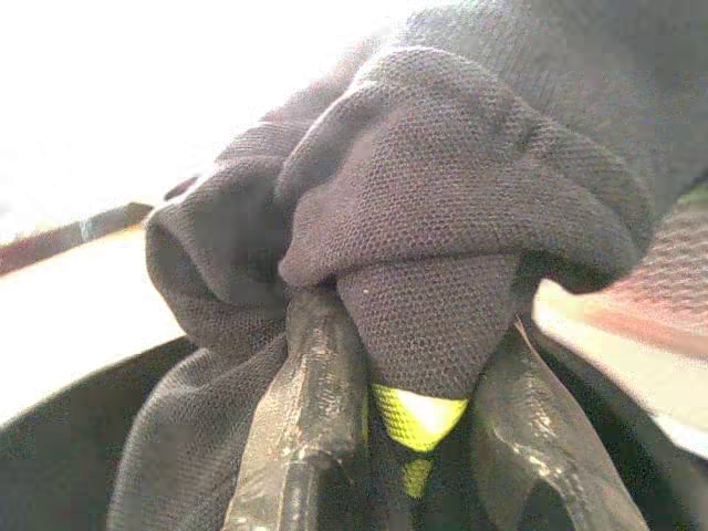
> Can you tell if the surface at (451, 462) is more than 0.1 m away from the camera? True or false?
false
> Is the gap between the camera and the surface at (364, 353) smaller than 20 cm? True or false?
true
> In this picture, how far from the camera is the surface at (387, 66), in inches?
2.6 in
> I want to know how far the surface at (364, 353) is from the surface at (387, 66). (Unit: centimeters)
4.3 cm
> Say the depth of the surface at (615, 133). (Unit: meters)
0.070 m
